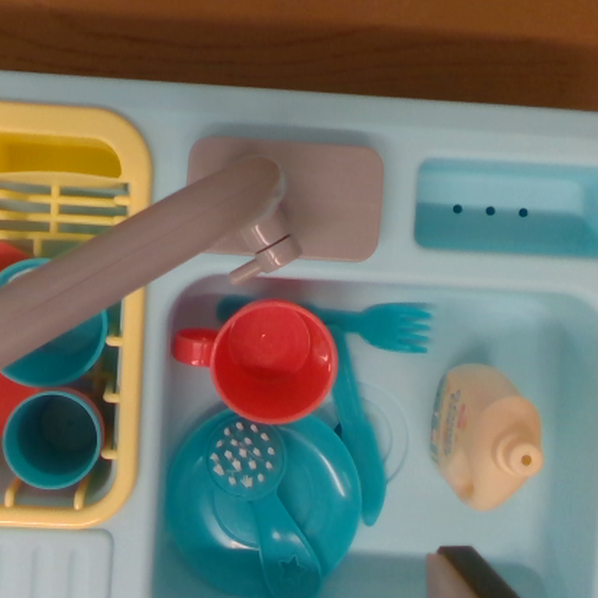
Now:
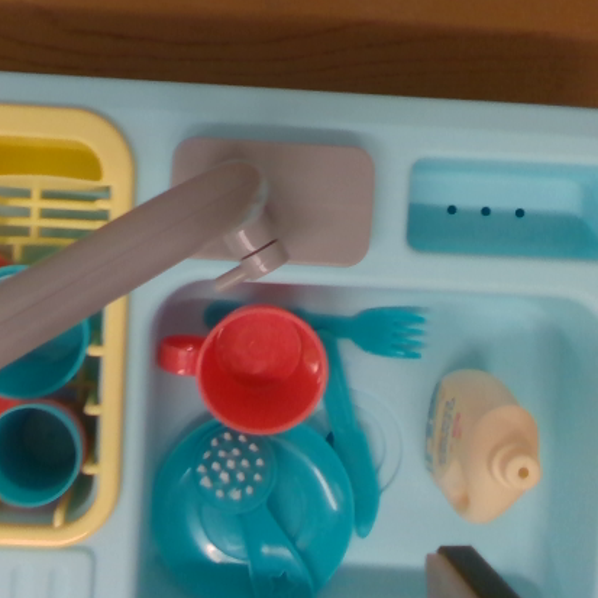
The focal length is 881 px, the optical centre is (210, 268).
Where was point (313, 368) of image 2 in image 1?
[323, 361]
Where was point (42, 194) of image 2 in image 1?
[61, 191]
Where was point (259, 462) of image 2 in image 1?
[270, 451]
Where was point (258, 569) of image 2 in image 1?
[268, 555]
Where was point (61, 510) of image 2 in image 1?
[81, 493]
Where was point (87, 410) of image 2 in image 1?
[106, 398]
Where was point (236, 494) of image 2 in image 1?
[248, 482]
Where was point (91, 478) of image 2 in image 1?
[110, 463]
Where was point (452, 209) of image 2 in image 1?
[458, 208]
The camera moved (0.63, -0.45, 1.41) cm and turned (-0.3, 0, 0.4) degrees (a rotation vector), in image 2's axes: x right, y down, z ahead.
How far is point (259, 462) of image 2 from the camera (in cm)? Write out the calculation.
Same point in image 1: (270, 451)
Lens distortion: small
With the camera's turn undone = (270, 451) rotated by (0.3, 0, -0.4) degrees = (271, 446)
Shift in y = 446 - 462 = -16 px
Pixels from centre = 446 - 268 = 178 px
Depth = (focal length * move down - pixels from centre * move ahead) / shift = (881 * (-0.45) - 178 * 1.41) / (-16) = (-396.45 - 250.98) / (-16) = -647.43 / (-16) = 40.5 cm
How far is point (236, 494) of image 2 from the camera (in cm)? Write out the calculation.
Same point in image 1: (248, 482)
Lens distortion: small
With the camera's turn undone = (248, 482) rotated by (0.3, 0, -0.4) degrees = (249, 477)
Shift in y = 477 - 494 = -17 px
Pixels from centre = 477 - 268 = 209 px
Depth = (focal length * move down - pixels from centre * move ahead) / shift = (881 * (-0.45) - 209 * 1.41) / (-17) = (-396.45 - 294.69) / (-17) = -691.14 / (-17) = 40.7 cm
